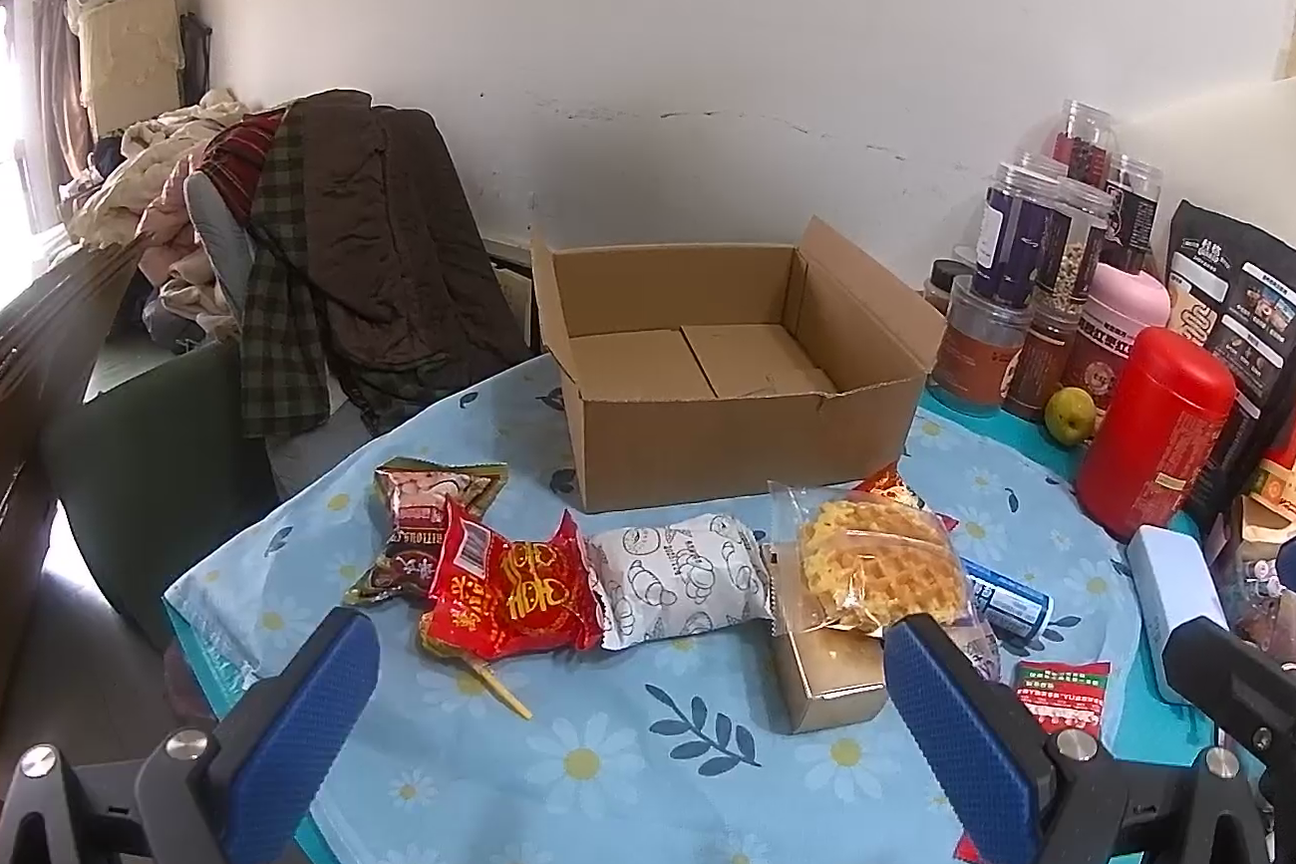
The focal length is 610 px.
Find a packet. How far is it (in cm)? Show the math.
Position in the image: (502, 595)
Edges: (434, 576), (592, 594)
Span in pixels = √((592 − 434)² + (594 − 576)²) = 159 px
Actual span ≈ 8.0 cm
Distance from the camera = focal length × actual span ÷ span in pixels = 610 × 8.0 ÷ 159 = 30.7 cm
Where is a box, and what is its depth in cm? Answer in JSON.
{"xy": [713, 370], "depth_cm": 52.4}
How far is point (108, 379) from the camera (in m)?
1.107
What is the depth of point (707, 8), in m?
0.670
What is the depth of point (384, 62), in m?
1.139
